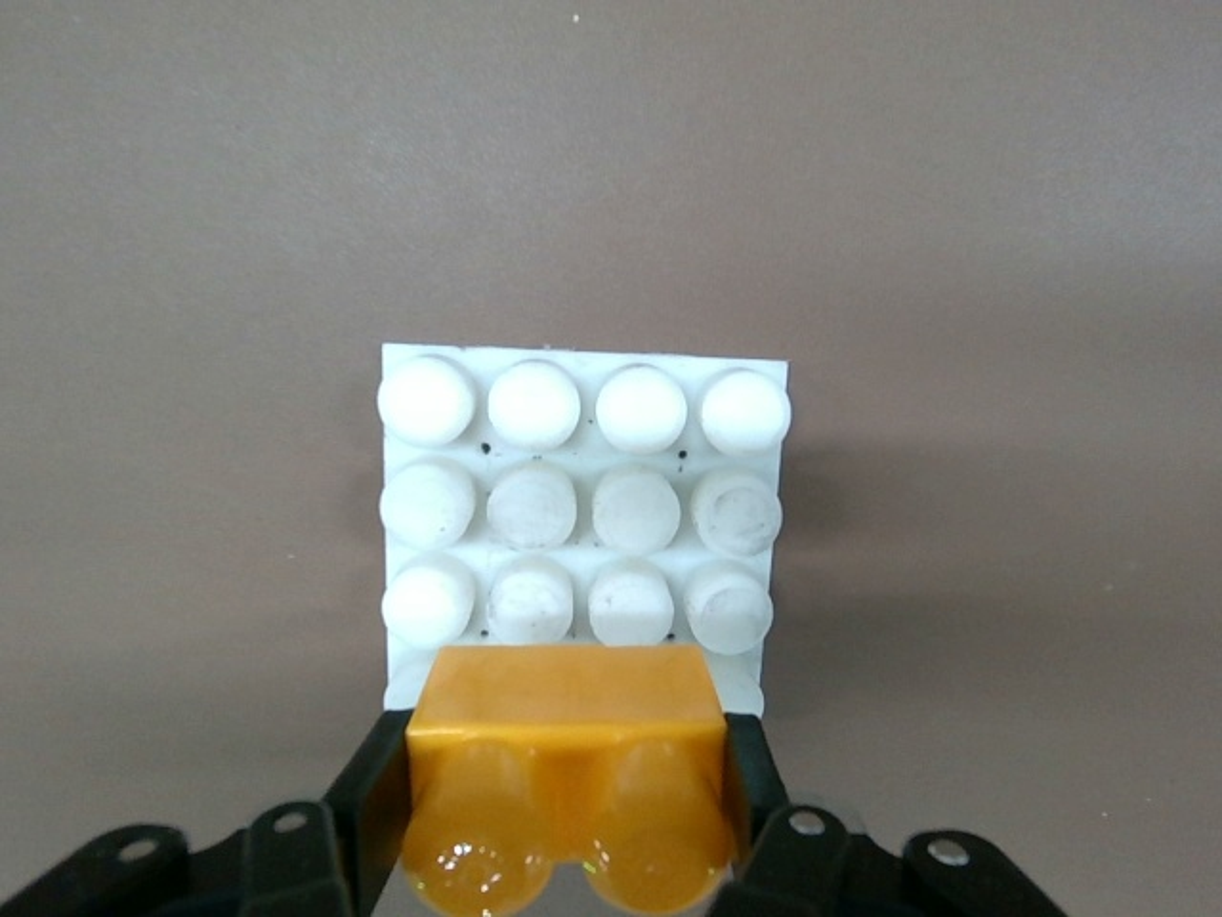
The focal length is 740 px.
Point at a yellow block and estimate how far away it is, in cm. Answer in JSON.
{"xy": [571, 761], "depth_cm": 14.1}
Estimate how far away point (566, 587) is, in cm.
23.5
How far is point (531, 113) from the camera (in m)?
0.222
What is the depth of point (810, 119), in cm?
22.7
